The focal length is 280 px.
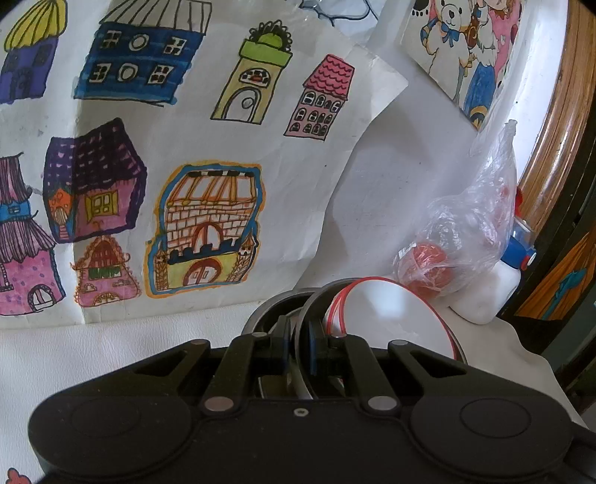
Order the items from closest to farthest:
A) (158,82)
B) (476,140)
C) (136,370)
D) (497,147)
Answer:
1. (136,370)
2. (158,82)
3. (497,147)
4. (476,140)

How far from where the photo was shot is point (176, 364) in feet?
0.26

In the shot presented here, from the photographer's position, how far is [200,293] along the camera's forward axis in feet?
0.66

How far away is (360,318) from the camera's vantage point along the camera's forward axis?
6.77 inches

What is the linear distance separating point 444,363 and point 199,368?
78 mm

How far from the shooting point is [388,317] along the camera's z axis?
0.593 ft

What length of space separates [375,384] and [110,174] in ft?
0.50

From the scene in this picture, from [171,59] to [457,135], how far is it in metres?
0.32

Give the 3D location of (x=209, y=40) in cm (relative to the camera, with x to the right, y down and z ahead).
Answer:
(-4.6, -10.9, 10.3)

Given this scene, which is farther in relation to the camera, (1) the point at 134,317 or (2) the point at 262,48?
(1) the point at 134,317

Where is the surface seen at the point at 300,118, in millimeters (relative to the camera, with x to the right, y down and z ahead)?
(0, -90, 165)

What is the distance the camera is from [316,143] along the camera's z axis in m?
0.18

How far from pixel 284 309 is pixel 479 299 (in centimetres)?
27.6

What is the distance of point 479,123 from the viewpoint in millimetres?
293

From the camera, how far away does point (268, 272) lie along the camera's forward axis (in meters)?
0.23

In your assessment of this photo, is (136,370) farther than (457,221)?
No

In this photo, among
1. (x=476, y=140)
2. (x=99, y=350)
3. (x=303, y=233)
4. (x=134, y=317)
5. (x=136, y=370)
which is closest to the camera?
(x=136, y=370)

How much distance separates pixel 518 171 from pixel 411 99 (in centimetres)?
30.4

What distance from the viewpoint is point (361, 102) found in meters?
0.18

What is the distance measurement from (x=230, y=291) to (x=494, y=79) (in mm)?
416

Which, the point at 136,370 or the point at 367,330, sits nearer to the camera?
the point at 136,370

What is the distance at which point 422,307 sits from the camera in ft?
0.59

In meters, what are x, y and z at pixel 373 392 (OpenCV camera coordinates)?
(0.018, 0.034, 0.063)
